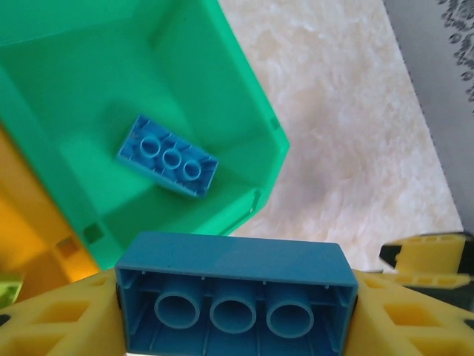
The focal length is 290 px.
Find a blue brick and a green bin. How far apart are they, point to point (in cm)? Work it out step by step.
Blue brick: pixel (201, 294), depth: about 8.2 cm
Green bin: pixel (89, 64), depth: about 19.3 cm
Gap in the image plane: about 13.9 cm
Depth gap = 19.3 - 8.2 = 11.1 cm
Distance = sqrt(gap in the image plane^2 + depth gap^2) = sqrt(13.9^2 + 11.1^2) = 17.8 cm
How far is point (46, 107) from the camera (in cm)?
17.6
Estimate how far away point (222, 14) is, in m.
0.161
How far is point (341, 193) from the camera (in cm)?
32.1
